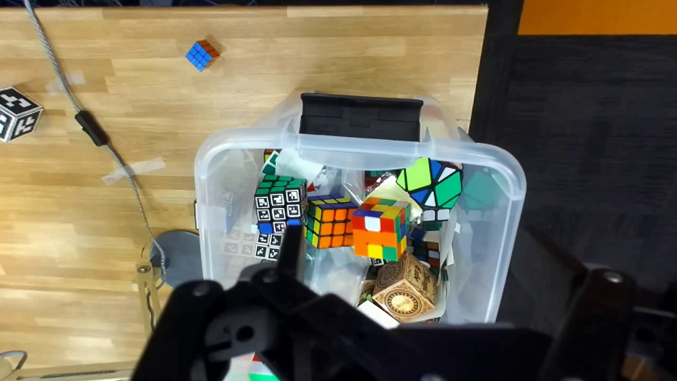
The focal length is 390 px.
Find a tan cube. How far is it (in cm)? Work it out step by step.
Position in the image: (405, 291)
Edges: (382, 267), (430, 310)
Apparent size = sqrt((430 - 382)**2 + (310 - 267)**2) = 64 px
True size ~ 8.3 cm
Depth = focal length * true size / apparent size = 390 * 8.3 / 64 = 50.6 cm
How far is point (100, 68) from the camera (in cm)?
59.3
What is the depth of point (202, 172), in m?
0.340
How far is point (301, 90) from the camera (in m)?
0.589
